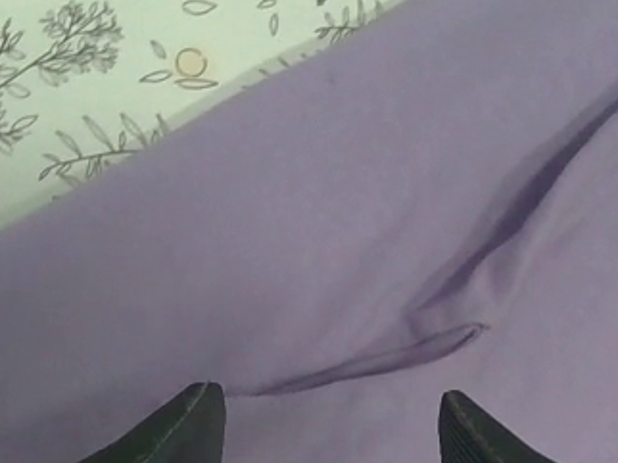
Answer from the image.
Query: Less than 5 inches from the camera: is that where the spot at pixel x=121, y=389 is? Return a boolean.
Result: False
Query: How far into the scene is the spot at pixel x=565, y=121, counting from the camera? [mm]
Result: 225 millimetres
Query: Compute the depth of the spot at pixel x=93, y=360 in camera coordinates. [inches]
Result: 7.4 inches
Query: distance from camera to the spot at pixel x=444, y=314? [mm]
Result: 214 millimetres
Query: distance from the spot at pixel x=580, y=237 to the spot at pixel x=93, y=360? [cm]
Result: 14.9 centimetres
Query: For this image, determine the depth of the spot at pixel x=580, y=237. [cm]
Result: 23.3 centimetres
